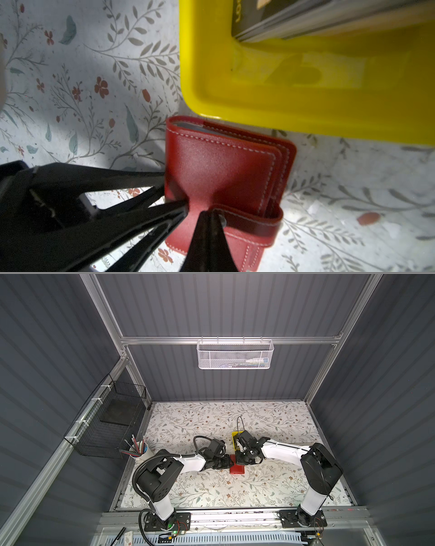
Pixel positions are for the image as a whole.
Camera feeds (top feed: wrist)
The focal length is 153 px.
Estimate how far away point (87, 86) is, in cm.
13.6
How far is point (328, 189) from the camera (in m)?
0.088
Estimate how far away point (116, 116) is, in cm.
13.3
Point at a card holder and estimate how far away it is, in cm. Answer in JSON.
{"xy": [223, 169], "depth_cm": 8.6}
